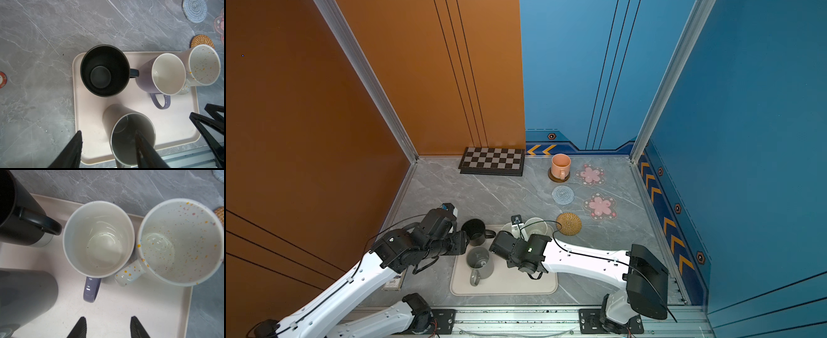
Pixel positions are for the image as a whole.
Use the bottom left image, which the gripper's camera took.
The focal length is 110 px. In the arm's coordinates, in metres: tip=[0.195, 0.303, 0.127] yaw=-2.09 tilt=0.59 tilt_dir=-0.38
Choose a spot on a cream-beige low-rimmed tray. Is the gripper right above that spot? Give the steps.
Cream-beige low-rimmed tray: at (124, 300)
Where the gripper would land: (112, 295)
Error right in the image ≈ 0.023 m
Error up in the image ≈ -0.008 m
Image right, in the arm's axes = (cos(yaw), sin(yaw)) = (cos(-2.09), sin(-2.09)) = (-0.496, -0.868)
Image up, in the arm's axes = (-sin(yaw), cos(yaw)) = (0.868, -0.496)
Move = error right * image right + error up * image up = 0.023 * (-0.496, -0.868) + (-0.008) * (0.868, -0.496) = (-0.018, -0.016) m
Target = tip + move = (0.195, 0.303) + (-0.018, -0.016) = (0.177, 0.287) m
Distance to move = sqrt((-0.018)^2 + (-0.016)^2) = 0.024 m
Lined up (within 0.02 m)? 0.024 >= 0.02, so no
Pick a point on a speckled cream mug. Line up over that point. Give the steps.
Speckled cream mug: at (180, 241)
Where the gripper would land: (112, 295)
Error right in the image ≈ 0.113 m
Error up in the image ≈ 0.088 m
Image right, in the arm's axes = (cos(yaw), sin(yaw)) = (cos(-2.09), sin(-2.09)) = (-0.496, -0.868)
Image up, in the arm's axes = (-sin(yaw), cos(yaw)) = (0.868, -0.496)
Move = error right * image right + error up * image up = 0.113 * (-0.496, -0.868) + 0.088 * (0.868, -0.496) = (0.020, -0.142) m
Target = tip + move = (0.195, 0.303) + (0.020, -0.142) = (0.215, 0.161) m
Distance to move = sqrt(0.020^2 + (-0.142)^2) = 0.143 m
Lined up before moving (within 0.02 m)? 0.143 >= 0.02, so no
